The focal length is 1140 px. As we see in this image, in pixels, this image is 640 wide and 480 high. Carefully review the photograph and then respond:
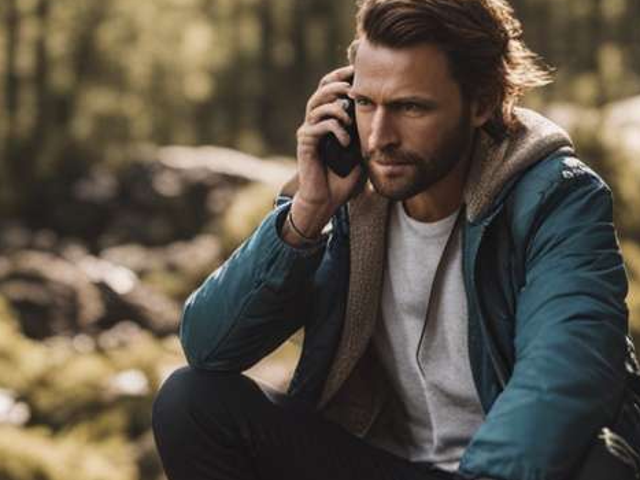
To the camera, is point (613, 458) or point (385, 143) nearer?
point (613, 458)

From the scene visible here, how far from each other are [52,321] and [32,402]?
5.32ft

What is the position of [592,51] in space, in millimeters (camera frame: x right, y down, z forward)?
(7099, -4882, 30271)

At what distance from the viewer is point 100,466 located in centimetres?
822

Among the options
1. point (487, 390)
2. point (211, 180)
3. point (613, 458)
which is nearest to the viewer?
point (613, 458)

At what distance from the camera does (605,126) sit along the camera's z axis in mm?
12007

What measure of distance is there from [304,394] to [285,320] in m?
0.29

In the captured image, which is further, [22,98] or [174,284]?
[22,98]

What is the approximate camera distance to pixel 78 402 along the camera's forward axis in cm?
954

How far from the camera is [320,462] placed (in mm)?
3479

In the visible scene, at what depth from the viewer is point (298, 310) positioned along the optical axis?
3592 mm

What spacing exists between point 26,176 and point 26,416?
6183 mm

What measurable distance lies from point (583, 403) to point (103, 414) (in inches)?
276

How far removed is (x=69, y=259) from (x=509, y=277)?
33.1ft

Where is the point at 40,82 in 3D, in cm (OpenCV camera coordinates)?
(-417, -233, 1718)

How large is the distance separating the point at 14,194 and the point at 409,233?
11.6 m

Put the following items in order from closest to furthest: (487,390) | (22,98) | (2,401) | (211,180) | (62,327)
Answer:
(487,390) < (2,401) < (62,327) < (211,180) < (22,98)

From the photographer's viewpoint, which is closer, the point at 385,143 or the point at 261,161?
the point at 385,143

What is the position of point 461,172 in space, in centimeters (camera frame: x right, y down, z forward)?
(45, -21, 365)

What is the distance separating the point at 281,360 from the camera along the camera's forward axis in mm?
9296

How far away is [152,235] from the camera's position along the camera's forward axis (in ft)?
45.0

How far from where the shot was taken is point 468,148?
3624 mm

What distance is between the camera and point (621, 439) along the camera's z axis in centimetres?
296
